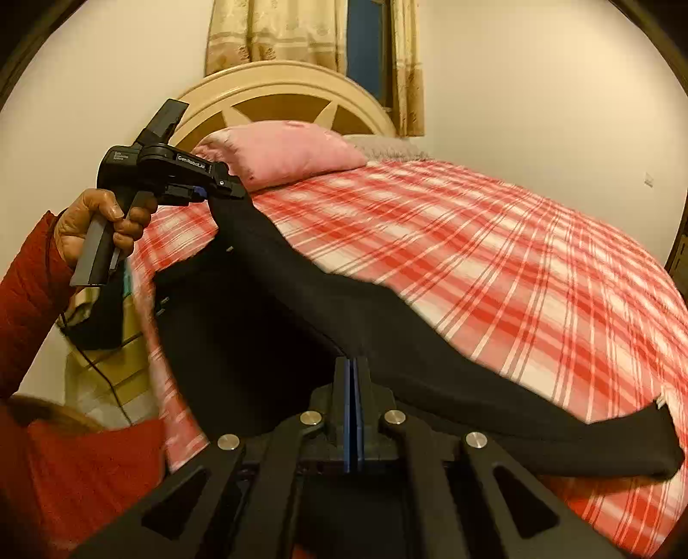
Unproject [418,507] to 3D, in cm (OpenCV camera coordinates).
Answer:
(1.6, 4.6, 4.2)

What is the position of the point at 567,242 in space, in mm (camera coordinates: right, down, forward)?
(610, -146, 529)

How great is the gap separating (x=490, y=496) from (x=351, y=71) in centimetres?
182.7

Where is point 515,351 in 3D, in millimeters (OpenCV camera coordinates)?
(203, 67, 266)

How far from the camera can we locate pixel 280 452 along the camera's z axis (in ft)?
0.198

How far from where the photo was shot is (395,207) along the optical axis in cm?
61.8

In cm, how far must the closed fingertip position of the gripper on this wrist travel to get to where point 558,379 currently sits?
26.9

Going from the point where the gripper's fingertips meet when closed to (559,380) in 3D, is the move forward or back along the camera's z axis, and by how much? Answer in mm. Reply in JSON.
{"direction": "forward", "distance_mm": 92}

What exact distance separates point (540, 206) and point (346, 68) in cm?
131.1

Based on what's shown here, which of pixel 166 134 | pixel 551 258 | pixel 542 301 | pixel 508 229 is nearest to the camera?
pixel 166 134

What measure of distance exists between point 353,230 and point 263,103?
36.89 inches

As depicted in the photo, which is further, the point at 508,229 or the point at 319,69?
the point at 319,69

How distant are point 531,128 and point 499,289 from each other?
65.43 inches

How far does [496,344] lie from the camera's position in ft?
0.915

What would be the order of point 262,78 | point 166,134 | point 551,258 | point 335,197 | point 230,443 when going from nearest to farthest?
point 230,443 → point 166,134 → point 551,258 → point 335,197 → point 262,78

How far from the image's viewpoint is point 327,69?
3.289 feet

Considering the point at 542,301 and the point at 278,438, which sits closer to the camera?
the point at 278,438

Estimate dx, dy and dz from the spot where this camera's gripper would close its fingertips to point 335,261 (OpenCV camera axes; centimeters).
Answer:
(-1.8, -9.0, 28.3)

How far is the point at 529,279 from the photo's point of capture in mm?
389

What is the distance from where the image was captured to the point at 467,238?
1.661ft

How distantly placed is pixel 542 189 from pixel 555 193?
0.341 ft

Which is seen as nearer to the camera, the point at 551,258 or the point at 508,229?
the point at 551,258

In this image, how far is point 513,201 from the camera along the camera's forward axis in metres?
0.771

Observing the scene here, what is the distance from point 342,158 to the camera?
84.4 cm

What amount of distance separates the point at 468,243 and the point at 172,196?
1.679ft

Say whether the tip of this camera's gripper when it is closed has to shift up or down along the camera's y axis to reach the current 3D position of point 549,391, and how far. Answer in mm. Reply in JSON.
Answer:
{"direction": "down", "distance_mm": 69}

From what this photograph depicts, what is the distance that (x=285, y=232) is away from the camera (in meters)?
0.496
